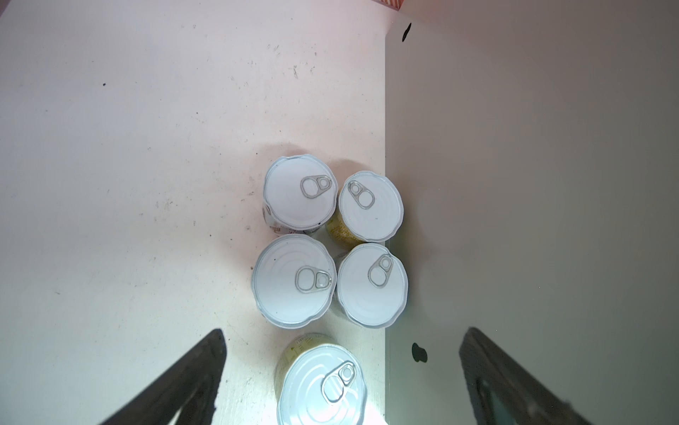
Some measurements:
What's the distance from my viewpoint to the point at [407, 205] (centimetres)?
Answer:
28.7 cm
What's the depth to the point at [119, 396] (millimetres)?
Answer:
200 mm
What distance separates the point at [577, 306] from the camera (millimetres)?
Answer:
124 mm
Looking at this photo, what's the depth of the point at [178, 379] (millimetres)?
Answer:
71 mm
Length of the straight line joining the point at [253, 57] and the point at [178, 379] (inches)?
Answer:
14.4 in
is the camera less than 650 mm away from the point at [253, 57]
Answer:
Yes
